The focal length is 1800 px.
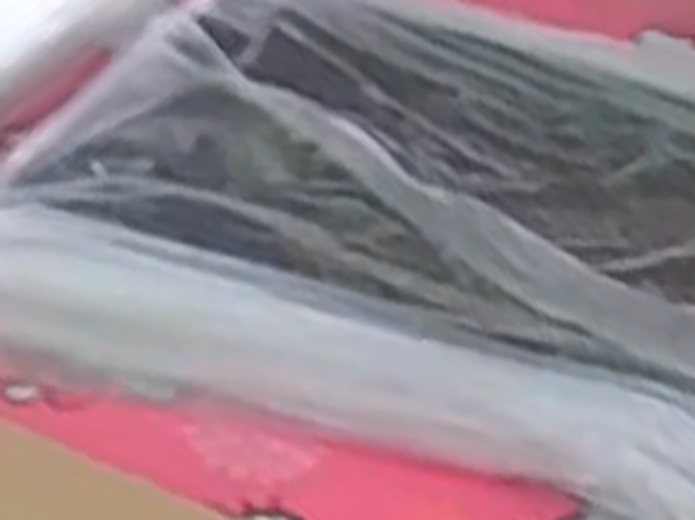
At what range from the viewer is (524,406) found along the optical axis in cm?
71.3

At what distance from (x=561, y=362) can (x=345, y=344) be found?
8.8 centimetres

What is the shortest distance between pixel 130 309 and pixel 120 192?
62mm

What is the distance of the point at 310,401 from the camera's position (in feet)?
2.43

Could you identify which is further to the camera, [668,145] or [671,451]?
[668,145]

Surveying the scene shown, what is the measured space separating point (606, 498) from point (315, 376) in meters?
0.13

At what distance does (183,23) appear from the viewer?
90.4 cm

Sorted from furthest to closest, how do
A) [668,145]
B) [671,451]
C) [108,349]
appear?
[668,145] > [108,349] > [671,451]

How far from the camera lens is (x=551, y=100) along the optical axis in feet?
2.90

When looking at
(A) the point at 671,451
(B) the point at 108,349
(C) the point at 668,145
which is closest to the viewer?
(A) the point at 671,451

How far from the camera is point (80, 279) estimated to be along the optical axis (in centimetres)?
75.9

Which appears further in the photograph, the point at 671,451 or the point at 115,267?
the point at 115,267

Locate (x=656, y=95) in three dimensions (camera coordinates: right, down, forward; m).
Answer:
(0.154, -0.082, 0.885)

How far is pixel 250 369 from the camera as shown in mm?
744

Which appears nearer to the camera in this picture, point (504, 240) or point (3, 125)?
point (504, 240)

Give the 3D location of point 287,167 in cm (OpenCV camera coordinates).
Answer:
(-2.7, -4.2, 81.8)

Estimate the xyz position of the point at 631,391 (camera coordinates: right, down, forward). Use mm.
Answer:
(110, 52, 696)

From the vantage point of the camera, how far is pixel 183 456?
74.7 centimetres

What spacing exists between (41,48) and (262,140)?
15.5 cm

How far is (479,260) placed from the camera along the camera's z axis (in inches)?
30.25

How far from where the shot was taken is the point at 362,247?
0.77 m

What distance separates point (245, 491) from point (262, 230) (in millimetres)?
117

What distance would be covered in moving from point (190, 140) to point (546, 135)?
0.17 metres
